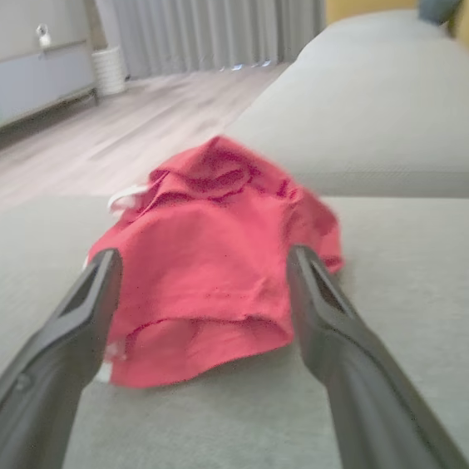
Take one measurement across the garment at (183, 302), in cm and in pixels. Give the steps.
True size ≈ 17.1 cm
Edge pixels: (119, 384), (286, 173)
Size in pixels = √((286 − 119)² + (384 − 173)²) = 269 px
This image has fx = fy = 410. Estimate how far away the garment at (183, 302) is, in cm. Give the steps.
Distance = focal length × true size / size in pixels = 410 × 17.1 / 269 = 26.1 cm
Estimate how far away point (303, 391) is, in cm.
23.0
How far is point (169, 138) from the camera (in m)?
2.080
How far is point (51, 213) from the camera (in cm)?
56.5
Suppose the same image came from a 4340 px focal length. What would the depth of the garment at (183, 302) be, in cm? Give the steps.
Distance = focal length × true size / size in pixels = 4340 × 17.1 / 269 = 275.9 cm
